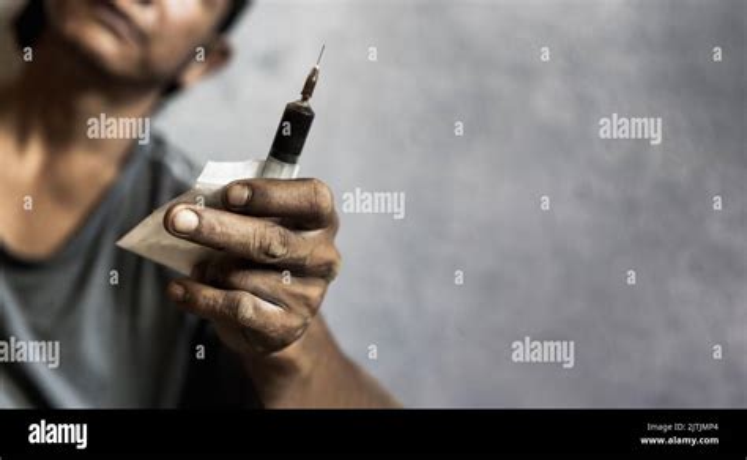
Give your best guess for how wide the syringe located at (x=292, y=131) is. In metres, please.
0.014

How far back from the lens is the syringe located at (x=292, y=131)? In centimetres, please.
73.9

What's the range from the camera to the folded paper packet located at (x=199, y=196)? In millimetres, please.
734

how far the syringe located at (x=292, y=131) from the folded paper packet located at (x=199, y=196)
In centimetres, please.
5.4

